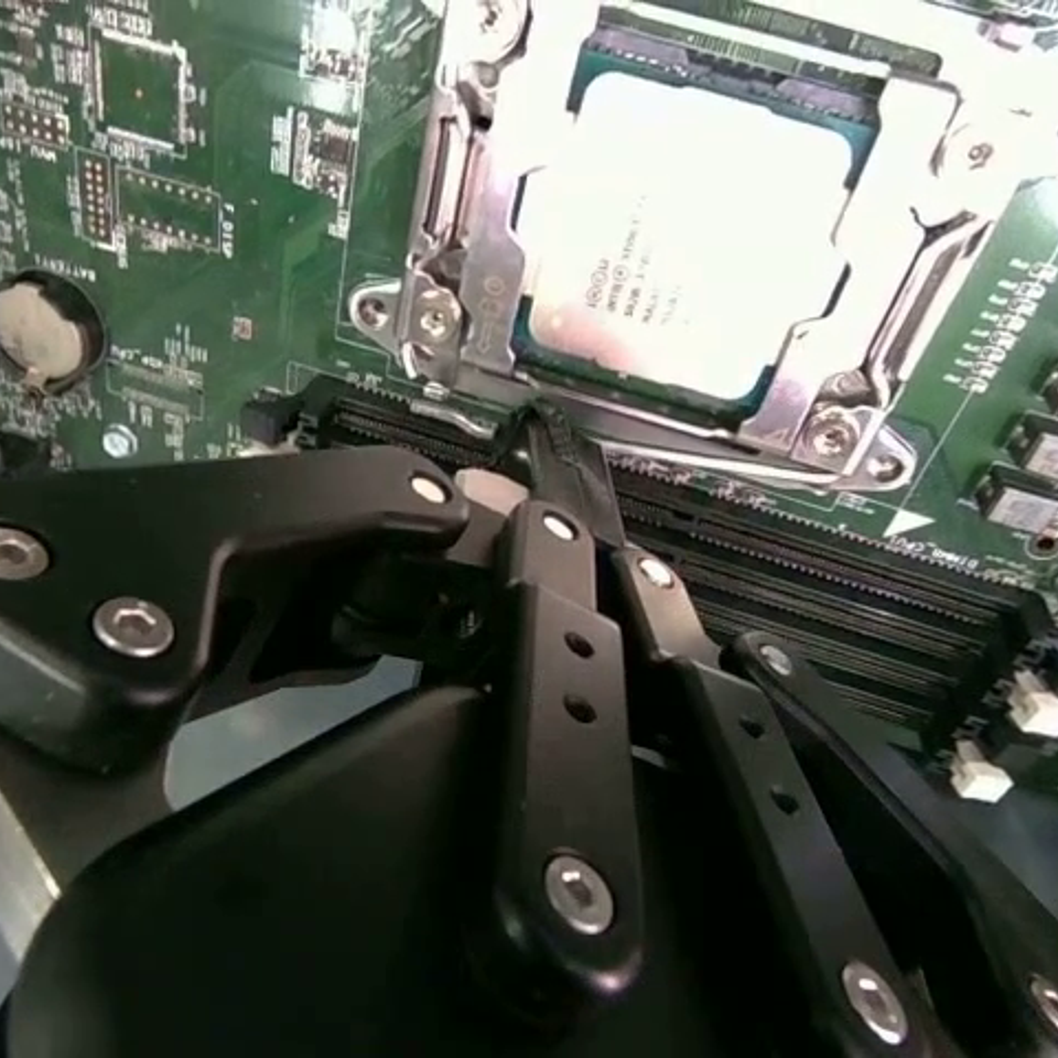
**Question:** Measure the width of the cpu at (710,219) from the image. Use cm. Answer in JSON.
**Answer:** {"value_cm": 5}

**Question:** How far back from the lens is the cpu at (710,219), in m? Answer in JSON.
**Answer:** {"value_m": 0.13}

